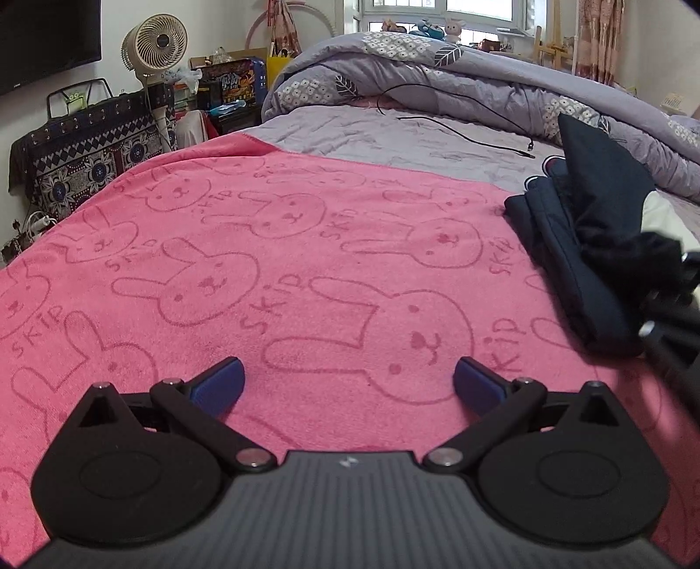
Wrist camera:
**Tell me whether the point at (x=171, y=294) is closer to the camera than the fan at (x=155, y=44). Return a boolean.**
True

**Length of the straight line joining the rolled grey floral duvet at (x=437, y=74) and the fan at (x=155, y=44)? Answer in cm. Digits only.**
103

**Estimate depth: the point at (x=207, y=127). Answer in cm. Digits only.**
138

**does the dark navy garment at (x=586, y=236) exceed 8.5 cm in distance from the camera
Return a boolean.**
True

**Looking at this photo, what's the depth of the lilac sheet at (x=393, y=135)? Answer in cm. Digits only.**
56

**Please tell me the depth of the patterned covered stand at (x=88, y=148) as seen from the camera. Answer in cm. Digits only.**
81

